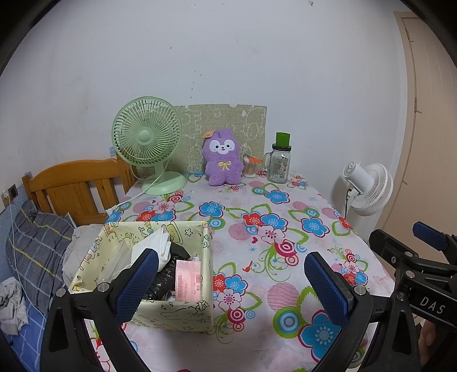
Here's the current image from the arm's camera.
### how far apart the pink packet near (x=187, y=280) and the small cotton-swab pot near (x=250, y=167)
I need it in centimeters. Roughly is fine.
Going straight from the pink packet near (x=187, y=280) to the small cotton-swab pot near (x=250, y=167) covers 52 centimeters.

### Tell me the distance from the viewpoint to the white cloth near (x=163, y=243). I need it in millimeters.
The white cloth near (x=163, y=243) lies at roughly 249 millimeters from the camera.

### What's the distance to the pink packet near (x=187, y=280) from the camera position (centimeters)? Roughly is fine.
The z-distance from the camera to the pink packet near (x=187, y=280) is 23 centimeters.

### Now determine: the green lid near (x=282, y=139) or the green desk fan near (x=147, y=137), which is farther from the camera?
Between the green lid near (x=282, y=139) and the green desk fan near (x=147, y=137), the greater distance from the camera belongs to the green lid.

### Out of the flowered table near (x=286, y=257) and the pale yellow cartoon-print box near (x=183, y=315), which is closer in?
From the camera's viewpoint, the closer of the flowered table near (x=286, y=257) and the pale yellow cartoon-print box near (x=183, y=315) is the pale yellow cartoon-print box.

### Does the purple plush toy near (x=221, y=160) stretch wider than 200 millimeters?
no

